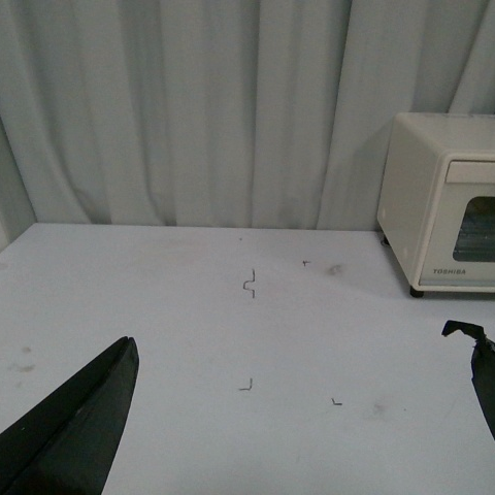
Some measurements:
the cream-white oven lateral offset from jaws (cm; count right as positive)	22
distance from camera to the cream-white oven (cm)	46
